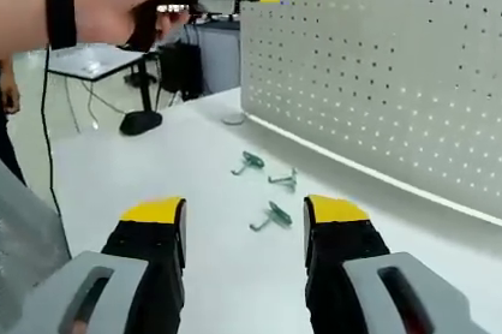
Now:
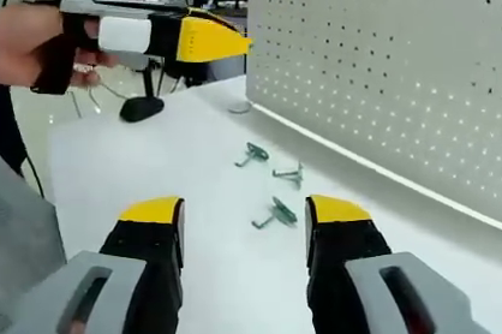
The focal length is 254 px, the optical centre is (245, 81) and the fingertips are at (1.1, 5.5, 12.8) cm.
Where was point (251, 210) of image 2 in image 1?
[248, 214]
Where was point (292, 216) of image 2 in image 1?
[287, 219]
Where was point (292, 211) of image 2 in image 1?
[288, 214]
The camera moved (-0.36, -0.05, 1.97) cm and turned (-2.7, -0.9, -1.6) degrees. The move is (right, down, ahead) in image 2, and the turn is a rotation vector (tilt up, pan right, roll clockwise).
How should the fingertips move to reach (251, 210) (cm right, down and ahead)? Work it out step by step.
Same point in image 1: (248, 214)
Lens distortion: too large to triangulate
Depth by eye: about 28.6 cm
Right of the camera: about 0.7 cm
Down from the camera: about 16.1 cm
Offset = (right, down, depth) - fingertips = (0.7, 16.1, 28.6) - (1.1, 5.5, 12.8) = (-0.4, 10.6, 15.8) cm
Between the fingers? no
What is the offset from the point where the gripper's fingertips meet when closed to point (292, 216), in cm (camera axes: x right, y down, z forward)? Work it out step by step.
Same point in image 1: (287, 219)
Lens distortion: too large to triangulate
Depth by eye: about 26.8 cm
Right of the camera: about 5.6 cm
Down from the camera: about 16.1 cm
Offset = (right, down, depth) - fingertips = (5.6, 16.1, 26.8) - (1.1, 5.5, 12.8) = (4.5, 10.6, 14.0) cm
Between the fingers? no
